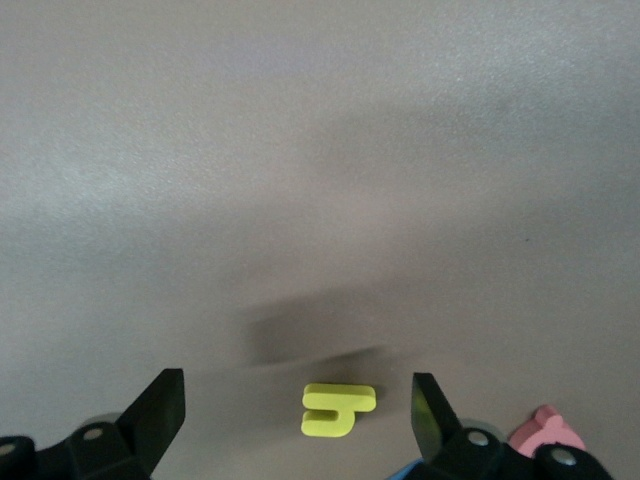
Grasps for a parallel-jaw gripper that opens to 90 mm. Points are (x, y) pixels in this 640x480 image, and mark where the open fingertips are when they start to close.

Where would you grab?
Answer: [[334, 447], [338, 365]]

